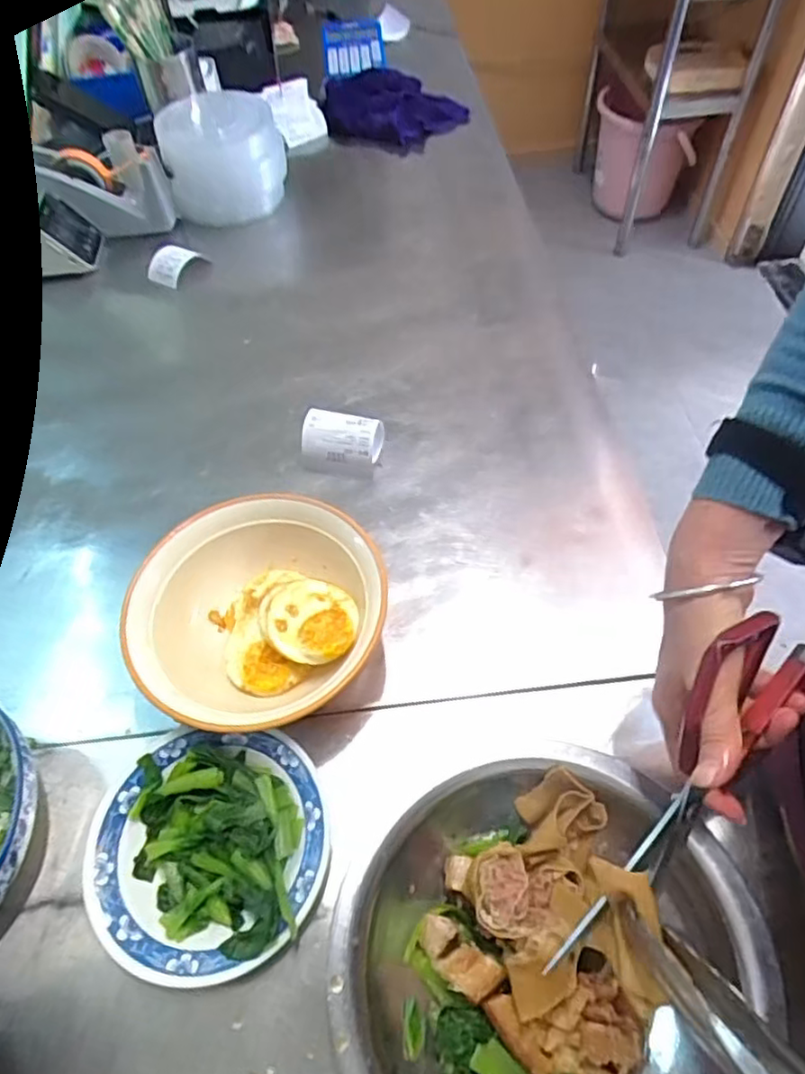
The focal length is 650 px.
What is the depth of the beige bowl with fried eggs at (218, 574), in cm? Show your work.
Opposite edges: (120, 612), (387, 612)
Real size ~ 23.2 cm
Size in pixels = 387 - 120 = 267 px
Depth = focal length * real size / size in pixels = 650 * 23.2 / 267 = 56.5 cm
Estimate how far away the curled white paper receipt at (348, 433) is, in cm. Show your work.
Opposite edges: (301, 431), (384, 443)
Real size ~ 9.0 cm
Size in pixels = sqrt((384 - 301)**2 + (443 - 431)**2) = 84 px
Depth = focal length * real size / size in pixels = 650 * 9.0 / 84 = 69.6 cm
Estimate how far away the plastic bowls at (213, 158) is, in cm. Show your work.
Opposite edges: (221, 90), (221, 227)
Real size ~ 20.9 cm
Size in pixels = 227 - 90 = 137 px
Depth = focal length * real size / size in pixels = 650 * 20.9 / 137 = 99.2 cm
